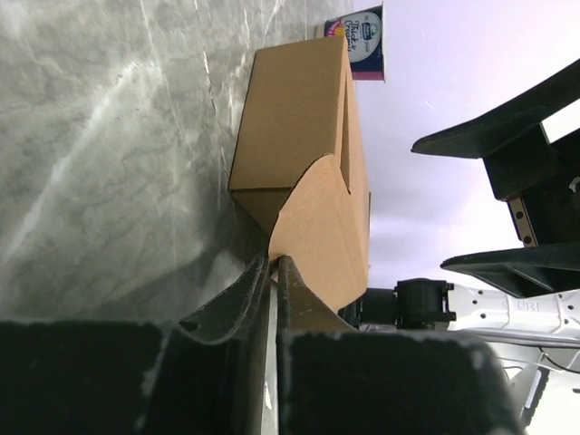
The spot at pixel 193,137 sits 142 millimetres from the camera.
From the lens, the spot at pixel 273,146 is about 170 millimetres away.
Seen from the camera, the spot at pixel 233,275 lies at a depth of 177 millimetres.
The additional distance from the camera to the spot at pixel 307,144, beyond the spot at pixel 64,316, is 78 millimetres.
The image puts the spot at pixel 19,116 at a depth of 76 millimetres.
